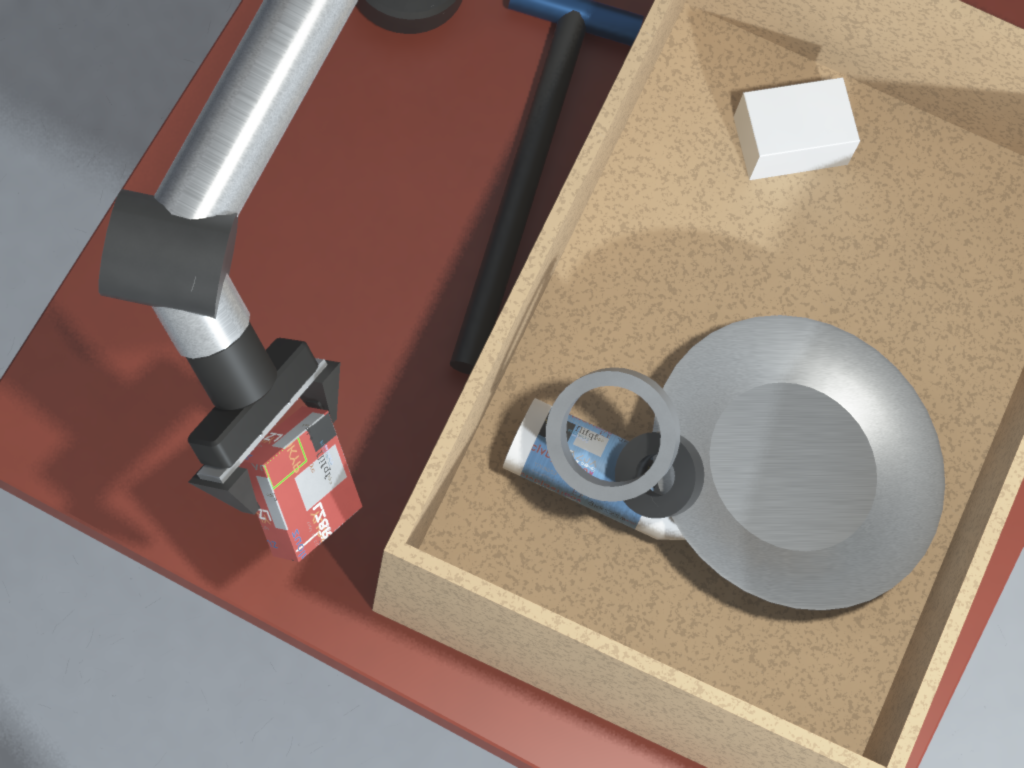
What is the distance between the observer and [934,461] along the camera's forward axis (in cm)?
222.7

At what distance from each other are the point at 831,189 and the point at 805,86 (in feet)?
0.294

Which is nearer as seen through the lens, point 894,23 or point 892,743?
point 892,743

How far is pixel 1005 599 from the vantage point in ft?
10.429

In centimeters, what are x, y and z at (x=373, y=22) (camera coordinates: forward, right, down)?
(233.9, -11.5, -29.9)

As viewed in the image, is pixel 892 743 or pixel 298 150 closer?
pixel 892 743

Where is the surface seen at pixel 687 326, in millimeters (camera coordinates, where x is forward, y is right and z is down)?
(2279, 141, -46)

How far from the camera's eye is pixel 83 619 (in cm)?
307.0

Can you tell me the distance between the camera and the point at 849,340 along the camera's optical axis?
2245 mm

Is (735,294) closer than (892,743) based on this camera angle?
No

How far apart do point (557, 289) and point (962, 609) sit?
1.448 feet

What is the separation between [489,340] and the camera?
6.825 ft

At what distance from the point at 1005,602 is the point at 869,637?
3.311 ft

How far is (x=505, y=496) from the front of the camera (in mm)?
2217

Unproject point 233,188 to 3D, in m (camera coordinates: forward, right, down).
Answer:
(1.920, -0.189, -0.133)

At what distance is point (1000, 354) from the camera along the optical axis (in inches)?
90.44

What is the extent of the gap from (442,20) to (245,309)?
1.525ft

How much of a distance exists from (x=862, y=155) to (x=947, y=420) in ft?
0.778

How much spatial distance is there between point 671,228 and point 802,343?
0.154 m

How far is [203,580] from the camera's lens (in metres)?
2.175

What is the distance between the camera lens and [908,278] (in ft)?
7.583
